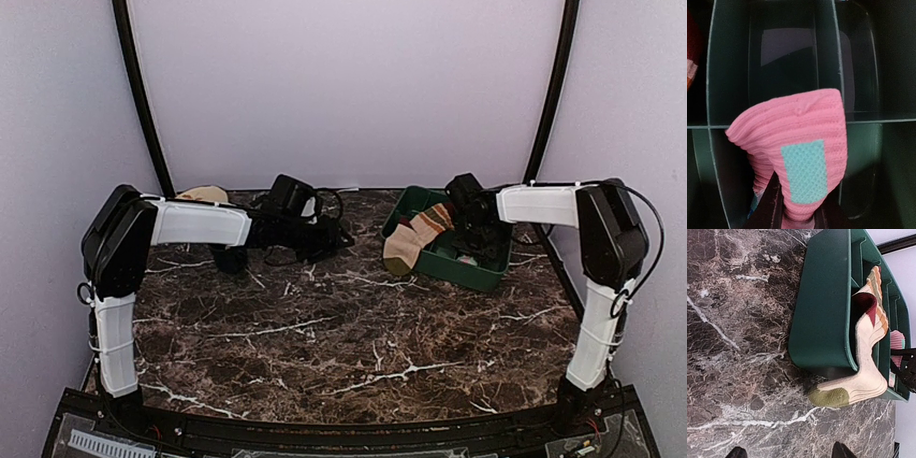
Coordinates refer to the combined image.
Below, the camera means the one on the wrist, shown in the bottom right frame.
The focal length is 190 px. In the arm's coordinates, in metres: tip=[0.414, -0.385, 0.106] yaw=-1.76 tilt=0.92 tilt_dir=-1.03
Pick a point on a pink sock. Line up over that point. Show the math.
Pink sock: pixel (897, 342)
Where the gripper would land: (717, 423)
Error right in the picture ≈ 0.294 m
Error up in the picture ≈ 0.099 m
Picture right, in the arm's axes = (cos(yaw), sin(yaw)) = (cos(-1.76), sin(-1.76)) = (-0.188, -0.982)
Picture up, in the arm's axes = (-sin(yaw), cos(yaw)) = (0.982, -0.188)
Move = error right * picture right + error up * picture up = 0.294 * (-0.188, -0.982) + 0.099 * (0.982, -0.188) = (0.042, -0.307) m
Goal = tip + move = (0.414, -0.385) + (0.042, -0.307) = (0.456, -0.692) m
Distance to move = sqrt(0.042^2 + (-0.307)^2) = 0.310 m
Lined up to begin with (within 0.02 m)? 0.310 >= 0.02, so no
